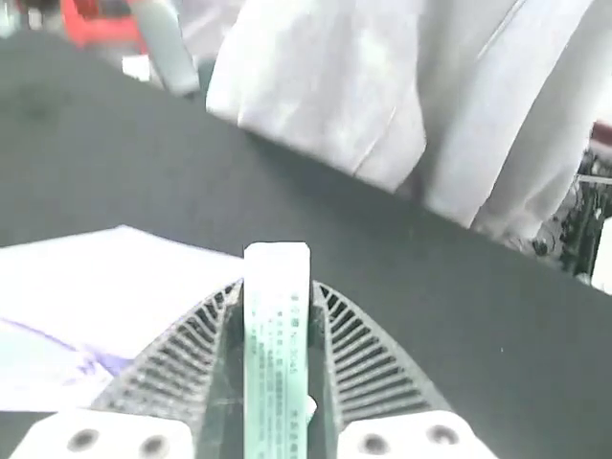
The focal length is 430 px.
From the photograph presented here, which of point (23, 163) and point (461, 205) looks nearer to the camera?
point (23, 163)

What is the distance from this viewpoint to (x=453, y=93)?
0.541 meters

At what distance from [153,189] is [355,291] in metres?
0.241

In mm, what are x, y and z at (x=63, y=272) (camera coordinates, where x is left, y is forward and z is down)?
(229, 411, 41)

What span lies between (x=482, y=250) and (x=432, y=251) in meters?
0.049

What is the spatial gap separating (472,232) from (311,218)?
16.3 cm

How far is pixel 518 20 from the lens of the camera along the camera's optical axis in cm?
45.7

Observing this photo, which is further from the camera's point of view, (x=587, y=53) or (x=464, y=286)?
(x=587, y=53)

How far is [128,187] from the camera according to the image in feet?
1.533

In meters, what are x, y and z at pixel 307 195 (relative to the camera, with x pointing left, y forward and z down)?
(-0.002, 0.467, -0.036)

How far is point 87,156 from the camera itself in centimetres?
49.0

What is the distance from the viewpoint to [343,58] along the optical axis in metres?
0.424

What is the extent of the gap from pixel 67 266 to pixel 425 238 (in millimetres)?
350

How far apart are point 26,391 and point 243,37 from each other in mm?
382

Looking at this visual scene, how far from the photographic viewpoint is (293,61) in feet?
1.413

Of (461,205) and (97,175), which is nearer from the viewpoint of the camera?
(97,175)

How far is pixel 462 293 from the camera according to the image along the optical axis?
0.406 metres

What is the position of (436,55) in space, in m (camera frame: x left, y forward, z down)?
(-0.148, 0.496, -0.198)

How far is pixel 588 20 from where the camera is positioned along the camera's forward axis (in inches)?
20.82

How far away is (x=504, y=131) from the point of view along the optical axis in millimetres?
571

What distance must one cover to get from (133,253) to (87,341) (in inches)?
3.56
